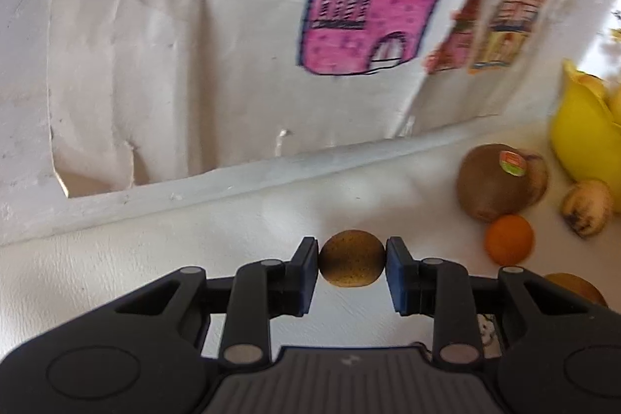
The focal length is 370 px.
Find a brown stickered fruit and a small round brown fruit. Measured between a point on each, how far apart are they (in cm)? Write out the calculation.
Brown stickered fruit: pixel (492, 186), depth ≈ 23.5 cm
Small round brown fruit: pixel (351, 258), depth ≈ 13.4 cm
Offset in the image plane ≈ 9.7 cm
Depth offset = 23.5 − 13.4 = 10.1 cm
Distance = √(offset in the image plane² + depth offset²) = √(9.7² + 10.1²) = 14.0 cm
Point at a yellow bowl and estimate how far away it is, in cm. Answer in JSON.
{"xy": [594, 148], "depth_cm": 31.8}
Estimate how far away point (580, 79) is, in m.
0.370
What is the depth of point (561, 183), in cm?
35.3
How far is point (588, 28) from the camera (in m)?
0.369
